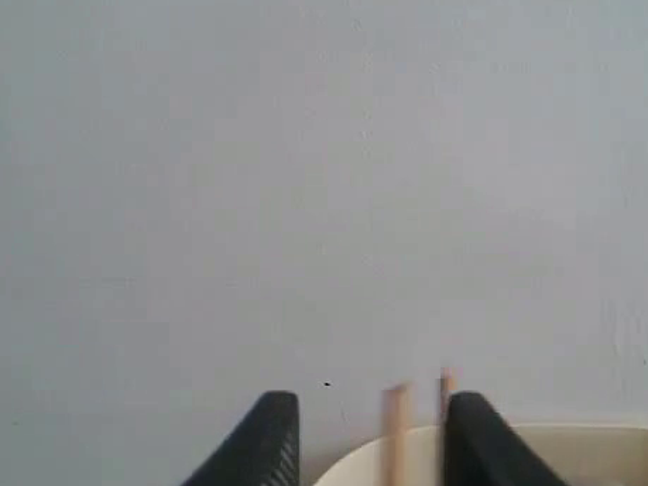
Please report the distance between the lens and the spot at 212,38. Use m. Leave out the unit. 0.244
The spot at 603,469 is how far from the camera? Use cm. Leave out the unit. 27.3
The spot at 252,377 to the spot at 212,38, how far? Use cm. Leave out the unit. 14.4
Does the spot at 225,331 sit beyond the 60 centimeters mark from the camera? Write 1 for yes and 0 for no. 0
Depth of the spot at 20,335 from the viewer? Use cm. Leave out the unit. 33.1
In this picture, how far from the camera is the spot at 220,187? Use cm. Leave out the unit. 26.9
